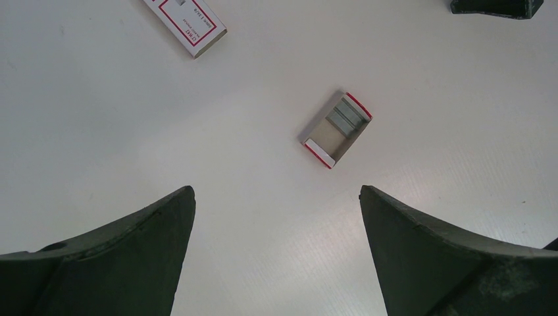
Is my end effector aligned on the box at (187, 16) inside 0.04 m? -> No.
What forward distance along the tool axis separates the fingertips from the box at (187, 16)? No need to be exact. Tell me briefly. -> 0.17 m forward.
